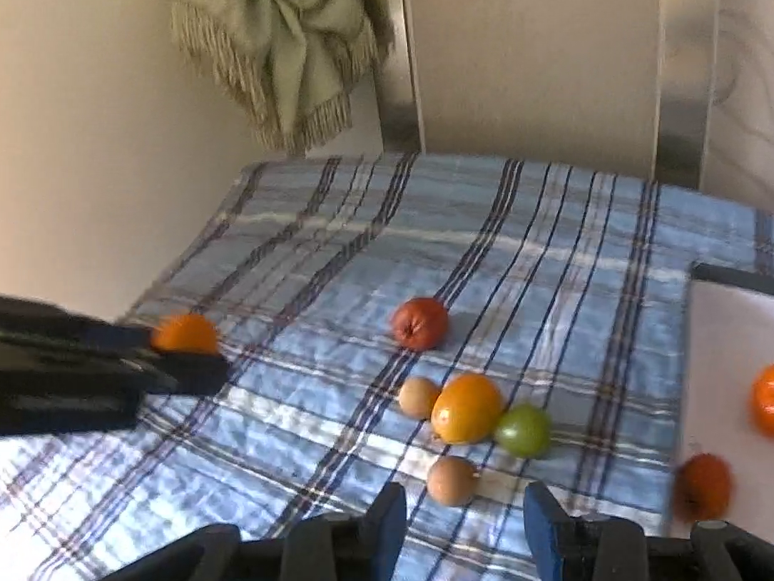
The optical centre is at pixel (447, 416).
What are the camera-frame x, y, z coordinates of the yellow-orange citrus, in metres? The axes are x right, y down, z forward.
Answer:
(0.002, 0.021, 0.258)
